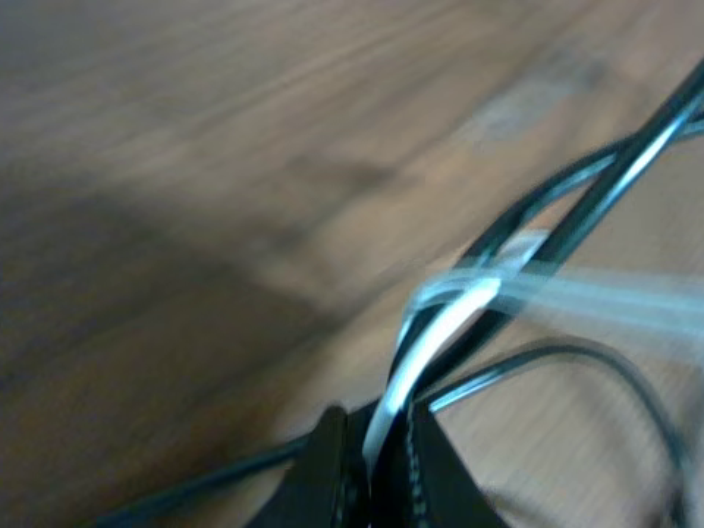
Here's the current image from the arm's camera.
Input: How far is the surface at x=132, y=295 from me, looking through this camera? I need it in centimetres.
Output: 11.2 centimetres
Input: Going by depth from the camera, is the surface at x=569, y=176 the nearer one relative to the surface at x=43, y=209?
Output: no
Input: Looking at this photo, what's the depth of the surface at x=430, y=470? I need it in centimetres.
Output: 6.6 centimetres
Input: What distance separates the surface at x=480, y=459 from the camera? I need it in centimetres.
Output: 13.0 centimetres
